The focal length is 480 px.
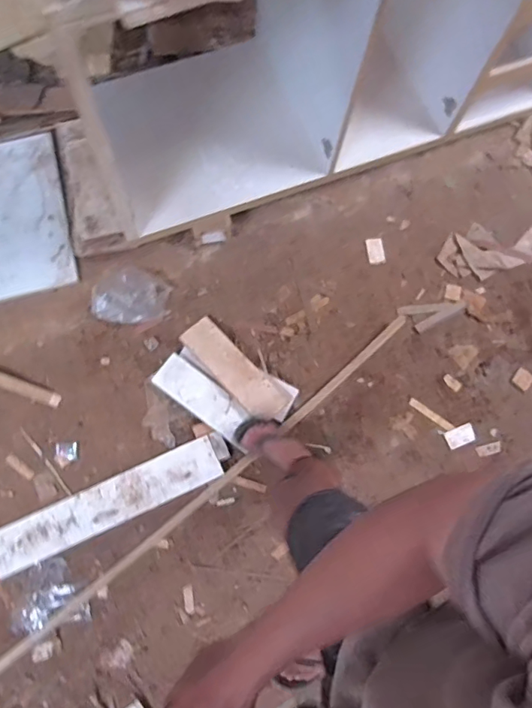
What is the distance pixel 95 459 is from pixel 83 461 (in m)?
0.039

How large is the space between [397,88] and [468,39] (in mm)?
227

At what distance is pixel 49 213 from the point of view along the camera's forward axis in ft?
4.940

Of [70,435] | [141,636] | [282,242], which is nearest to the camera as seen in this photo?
[141,636]

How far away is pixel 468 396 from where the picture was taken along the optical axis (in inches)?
57.24

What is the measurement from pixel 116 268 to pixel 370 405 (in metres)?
0.874

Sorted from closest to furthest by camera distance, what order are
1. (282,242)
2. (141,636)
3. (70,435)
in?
(141,636) → (70,435) → (282,242)

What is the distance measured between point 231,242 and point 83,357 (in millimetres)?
585

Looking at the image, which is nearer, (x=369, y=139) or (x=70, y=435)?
(x=70, y=435)

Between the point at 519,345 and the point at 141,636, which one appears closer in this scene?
the point at 141,636

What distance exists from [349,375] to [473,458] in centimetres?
41.7

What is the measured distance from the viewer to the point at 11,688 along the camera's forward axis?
119.9 cm

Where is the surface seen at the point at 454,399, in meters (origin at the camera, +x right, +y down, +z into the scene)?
(0.552, 0.135, 1.449)

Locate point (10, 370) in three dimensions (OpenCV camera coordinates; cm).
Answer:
(-77.4, 5.1, 141.3)

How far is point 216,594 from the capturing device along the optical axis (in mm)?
1281

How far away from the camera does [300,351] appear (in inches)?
58.80

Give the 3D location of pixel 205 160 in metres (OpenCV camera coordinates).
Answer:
(-0.186, -0.586, 1.474)

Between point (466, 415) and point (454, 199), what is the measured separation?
724mm

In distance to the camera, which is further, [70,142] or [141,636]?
[70,142]

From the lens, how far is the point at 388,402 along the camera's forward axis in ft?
4.666

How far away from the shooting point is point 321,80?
4.393 feet

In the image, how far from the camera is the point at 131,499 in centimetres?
132.8

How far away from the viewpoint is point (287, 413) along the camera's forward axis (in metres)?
1.398
